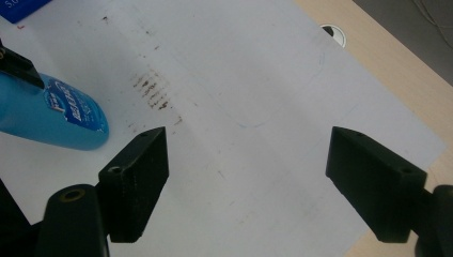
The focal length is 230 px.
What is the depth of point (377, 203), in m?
0.07
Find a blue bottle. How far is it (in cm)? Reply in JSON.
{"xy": [50, 115], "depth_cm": 22.8}
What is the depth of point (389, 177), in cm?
6.9
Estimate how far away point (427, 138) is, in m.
0.33
